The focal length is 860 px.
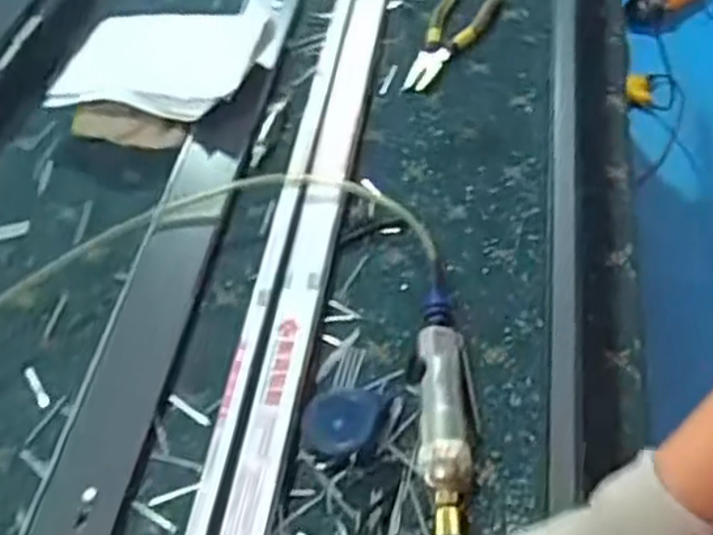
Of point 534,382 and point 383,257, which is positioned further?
point 383,257

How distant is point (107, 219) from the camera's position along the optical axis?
0.959m

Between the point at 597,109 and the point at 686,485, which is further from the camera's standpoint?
the point at 597,109

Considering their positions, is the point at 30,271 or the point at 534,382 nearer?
the point at 534,382

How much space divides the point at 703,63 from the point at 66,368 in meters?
1.822

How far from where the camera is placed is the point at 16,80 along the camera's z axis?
1129 mm

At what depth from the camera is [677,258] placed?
6.346ft

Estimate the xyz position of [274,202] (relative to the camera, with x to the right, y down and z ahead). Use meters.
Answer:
(-0.083, -0.071, 0.932)

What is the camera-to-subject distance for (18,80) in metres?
1.134

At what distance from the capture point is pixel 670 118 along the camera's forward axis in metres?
2.001

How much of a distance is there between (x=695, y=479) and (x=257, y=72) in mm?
761

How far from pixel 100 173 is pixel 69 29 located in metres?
0.287

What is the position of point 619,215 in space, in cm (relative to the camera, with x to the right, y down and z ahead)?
(27.0, -5.4, 85.0)

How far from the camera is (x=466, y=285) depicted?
82.2 centimetres

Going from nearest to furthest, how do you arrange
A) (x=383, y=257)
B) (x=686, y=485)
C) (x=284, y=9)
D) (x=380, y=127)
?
(x=686, y=485), (x=383, y=257), (x=380, y=127), (x=284, y=9)

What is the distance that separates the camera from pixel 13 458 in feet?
2.657

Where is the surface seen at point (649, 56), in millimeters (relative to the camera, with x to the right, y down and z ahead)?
(734, -529, 2052)

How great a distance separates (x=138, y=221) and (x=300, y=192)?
176 mm

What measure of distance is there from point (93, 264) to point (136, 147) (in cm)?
16.9

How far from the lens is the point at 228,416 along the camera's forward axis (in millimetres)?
743

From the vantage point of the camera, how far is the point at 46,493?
0.736 meters

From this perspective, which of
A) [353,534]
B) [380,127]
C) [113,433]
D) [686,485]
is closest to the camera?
[686,485]

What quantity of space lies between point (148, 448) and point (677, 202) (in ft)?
4.826
